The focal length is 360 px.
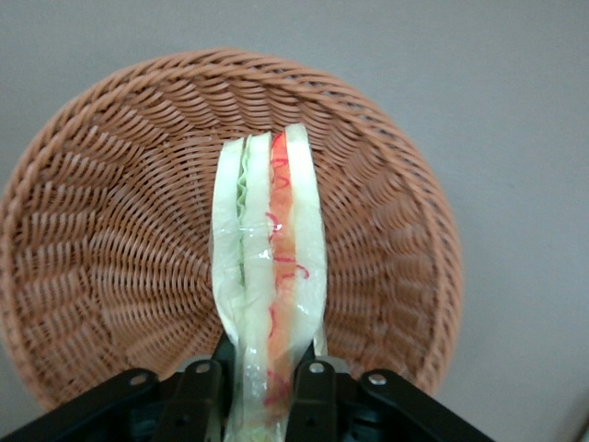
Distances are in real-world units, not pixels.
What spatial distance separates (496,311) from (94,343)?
309 millimetres

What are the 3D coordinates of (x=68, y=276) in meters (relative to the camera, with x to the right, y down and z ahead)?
(-0.164, 0.037, 0.255)

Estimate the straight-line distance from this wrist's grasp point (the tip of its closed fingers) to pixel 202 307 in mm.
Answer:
120

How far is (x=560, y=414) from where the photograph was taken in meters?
0.29

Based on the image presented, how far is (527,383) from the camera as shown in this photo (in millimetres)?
288

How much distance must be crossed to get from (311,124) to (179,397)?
173mm

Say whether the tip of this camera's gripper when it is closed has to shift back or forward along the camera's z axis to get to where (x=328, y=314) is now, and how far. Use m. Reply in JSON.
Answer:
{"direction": "forward", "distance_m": 0.099}

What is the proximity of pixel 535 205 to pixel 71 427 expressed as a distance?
30.1cm

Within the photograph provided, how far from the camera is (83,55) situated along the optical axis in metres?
0.25

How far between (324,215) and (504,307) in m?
0.16

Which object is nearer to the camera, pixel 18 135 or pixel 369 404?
pixel 369 404

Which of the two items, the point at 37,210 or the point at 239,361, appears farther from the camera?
the point at 37,210

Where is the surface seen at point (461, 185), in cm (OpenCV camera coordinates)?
(12.2, -3.0, 26.4)

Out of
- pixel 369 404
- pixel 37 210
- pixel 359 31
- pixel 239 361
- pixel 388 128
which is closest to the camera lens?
pixel 369 404

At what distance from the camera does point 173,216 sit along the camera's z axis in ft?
0.84

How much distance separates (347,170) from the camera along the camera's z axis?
0.811 ft

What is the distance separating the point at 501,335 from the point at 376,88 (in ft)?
0.70

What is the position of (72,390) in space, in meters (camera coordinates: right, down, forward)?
(-0.156, 0.114, 0.245)

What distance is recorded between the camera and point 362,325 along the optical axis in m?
0.27

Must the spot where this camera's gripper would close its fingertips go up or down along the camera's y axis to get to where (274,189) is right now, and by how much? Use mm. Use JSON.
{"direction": "up", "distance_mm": 68}

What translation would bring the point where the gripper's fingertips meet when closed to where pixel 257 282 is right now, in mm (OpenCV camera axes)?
(-4, -30, -22)

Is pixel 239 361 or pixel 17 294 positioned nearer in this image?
pixel 239 361

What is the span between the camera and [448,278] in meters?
0.22

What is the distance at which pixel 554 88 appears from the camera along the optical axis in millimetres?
252

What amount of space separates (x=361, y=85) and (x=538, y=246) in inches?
7.14

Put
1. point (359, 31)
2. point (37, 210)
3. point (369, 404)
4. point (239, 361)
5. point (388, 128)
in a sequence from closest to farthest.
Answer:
point (369, 404), point (239, 361), point (388, 128), point (37, 210), point (359, 31)

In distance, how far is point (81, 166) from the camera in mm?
227
